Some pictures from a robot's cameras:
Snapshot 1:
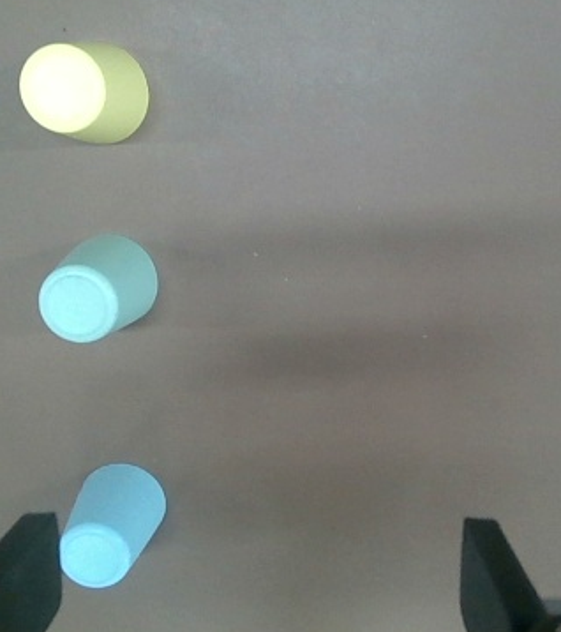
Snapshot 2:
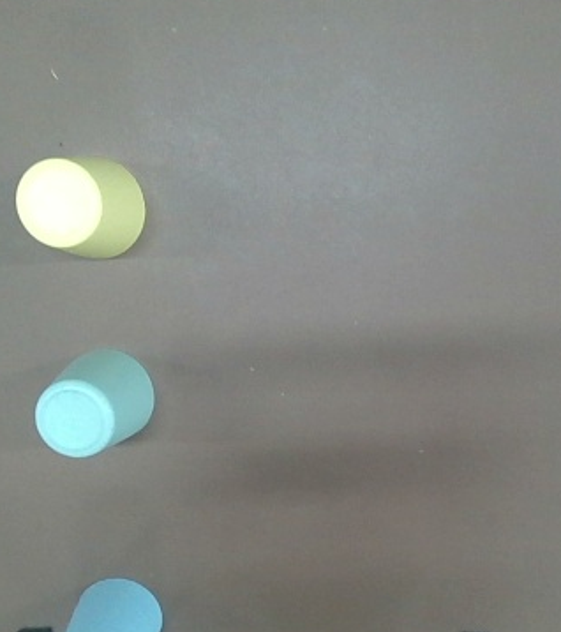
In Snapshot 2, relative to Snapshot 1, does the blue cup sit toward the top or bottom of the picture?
Bottom.
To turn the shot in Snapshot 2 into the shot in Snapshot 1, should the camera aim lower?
Yes.
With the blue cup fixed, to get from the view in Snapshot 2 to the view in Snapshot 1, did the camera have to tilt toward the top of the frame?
No.
